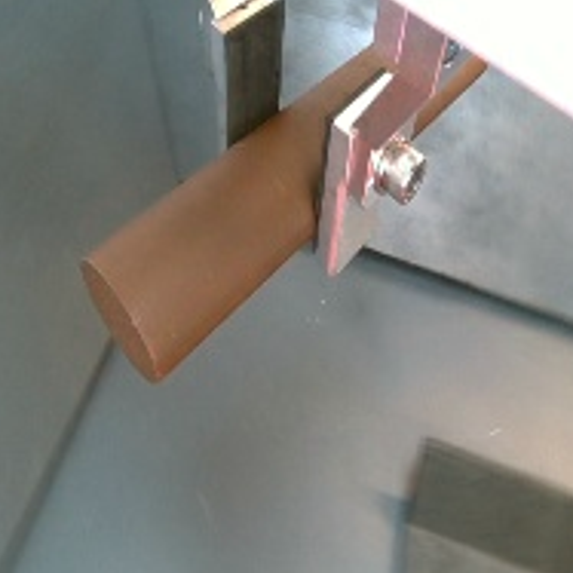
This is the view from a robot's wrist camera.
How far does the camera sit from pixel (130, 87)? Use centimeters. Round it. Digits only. 36
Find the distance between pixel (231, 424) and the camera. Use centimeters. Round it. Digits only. 31
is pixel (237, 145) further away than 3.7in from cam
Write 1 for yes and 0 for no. 1
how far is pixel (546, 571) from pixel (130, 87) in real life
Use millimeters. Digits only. 364
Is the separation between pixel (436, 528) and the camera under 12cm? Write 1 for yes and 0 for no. 0
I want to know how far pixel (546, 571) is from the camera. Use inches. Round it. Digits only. 11
